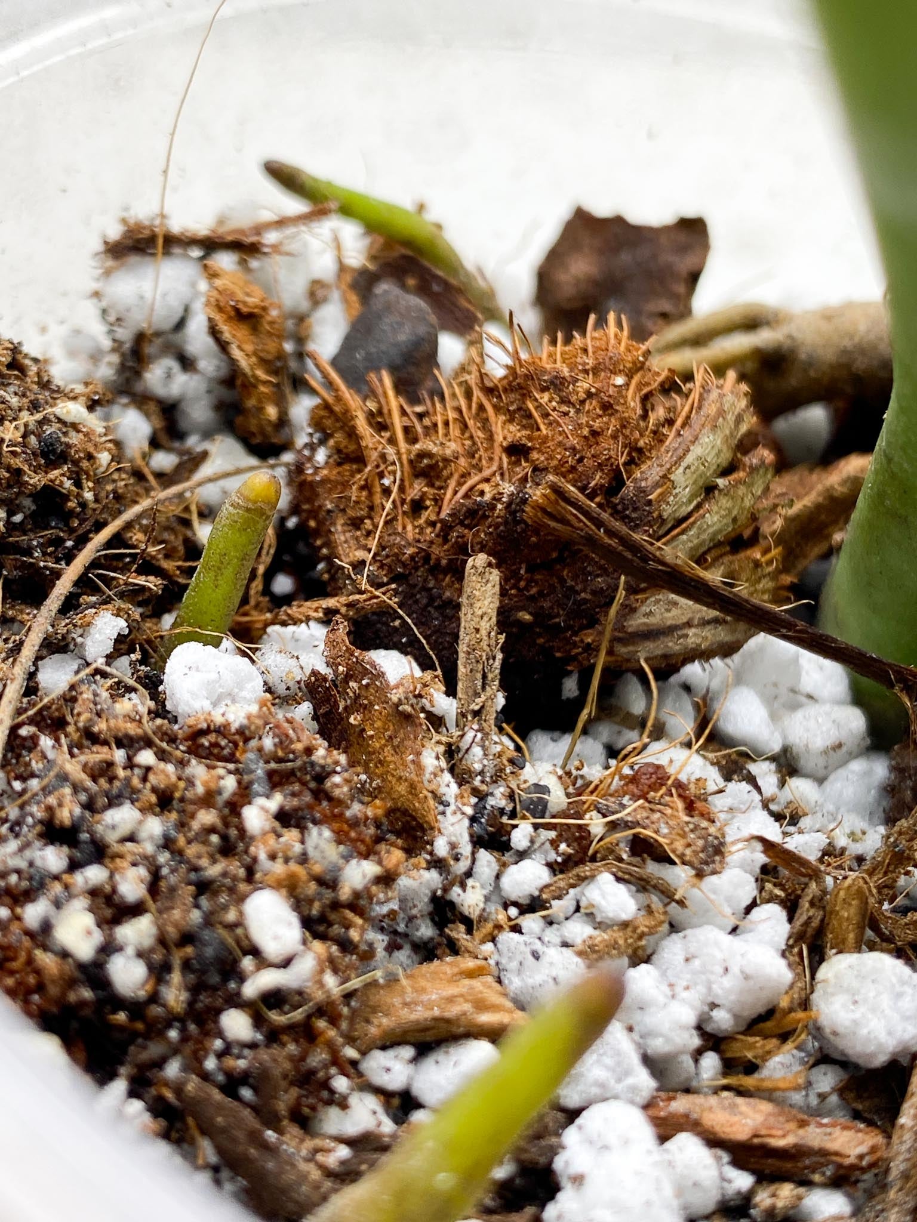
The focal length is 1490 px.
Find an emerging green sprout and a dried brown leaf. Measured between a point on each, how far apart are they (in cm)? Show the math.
Emerging green sprout: pixel (391, 230), depth ~ 12.6 cm
Dried brown leaf: pixel (379, 732), depth ~ 8.7 cm
Gap in the image plane ~ 3.9 cm
Depth gap = 12.6 - 8.7 = 3.9 cm
Straight-line distance = sqrt(gap in the image plane**2 + depth gap**2) = sqrt(3.9**2 + 3.9**2) = 5.5 cm
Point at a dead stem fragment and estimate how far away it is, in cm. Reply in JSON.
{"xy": [787, 353], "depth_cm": 12.8}
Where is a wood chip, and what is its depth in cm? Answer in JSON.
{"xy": [773, 1135], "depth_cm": 8.1}
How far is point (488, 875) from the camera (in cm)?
8.8
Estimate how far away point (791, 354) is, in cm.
12.8
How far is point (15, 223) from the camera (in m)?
0.115
